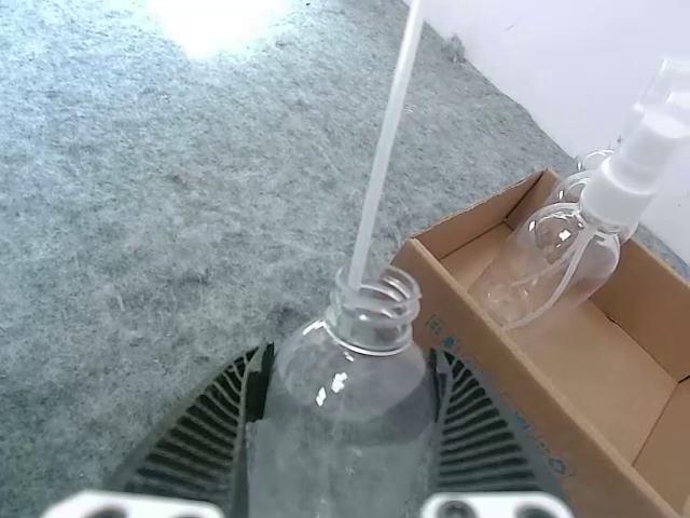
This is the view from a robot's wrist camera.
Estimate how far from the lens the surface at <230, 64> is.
Roughly 42.1 cm.
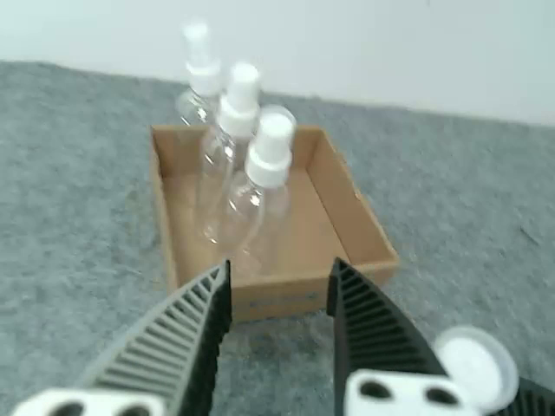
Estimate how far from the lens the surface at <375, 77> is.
Roughly 54.9 cm.
